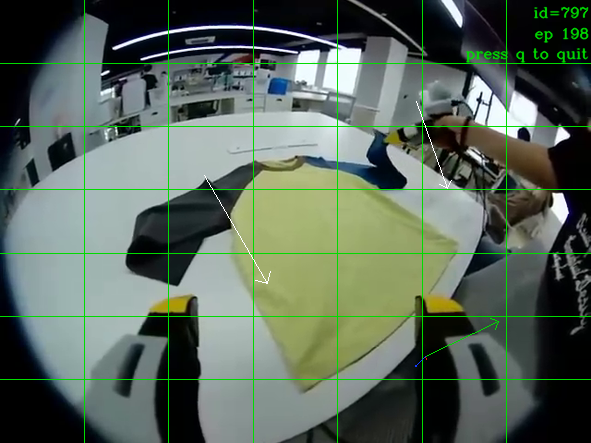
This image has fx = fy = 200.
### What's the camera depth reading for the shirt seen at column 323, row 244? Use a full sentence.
The photo places the shirt seen at column 323, row 244 at a depth of 11.2 inches.

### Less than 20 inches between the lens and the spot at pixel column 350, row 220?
Yes.

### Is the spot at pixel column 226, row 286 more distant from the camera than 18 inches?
No.

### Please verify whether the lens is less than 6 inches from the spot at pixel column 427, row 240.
No.

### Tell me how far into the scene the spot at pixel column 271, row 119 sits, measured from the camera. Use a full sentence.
The distance between the camera and the spot at pixel column 271, row 119 comes out to 34.6 inches.

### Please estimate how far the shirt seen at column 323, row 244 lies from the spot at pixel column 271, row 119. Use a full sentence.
The actual distance between the shirt seen at column 323, row 244 and the spot at pixel column 271, row 119 is close to 32.1 inches.

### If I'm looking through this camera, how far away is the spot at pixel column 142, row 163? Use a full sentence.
The spot at pixel column 142, row 163 lies at roughly 16.5 inches from the camera.

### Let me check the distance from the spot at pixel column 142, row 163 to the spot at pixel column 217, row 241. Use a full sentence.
The distance from the spot at pixel column 142, row 163 to the spot at pixel column 217, row 241 is 17.3 inches.

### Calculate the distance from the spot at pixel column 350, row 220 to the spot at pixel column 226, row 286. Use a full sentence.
Going straight from the spot at pixel column 350, row 220 to the spot at pixel column 226, row 286 covers 9.0 inches.

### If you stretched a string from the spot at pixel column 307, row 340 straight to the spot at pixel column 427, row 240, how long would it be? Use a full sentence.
Between the spot at pixel column 307, row 340 and the spot at pixel column 427, row 240, the distance is 11.6 inches.

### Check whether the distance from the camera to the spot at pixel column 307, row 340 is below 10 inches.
Yes.

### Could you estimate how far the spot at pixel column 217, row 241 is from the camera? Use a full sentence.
The spot at pixel column 217, row 241 has a depth from the camera of 10.3 inches.

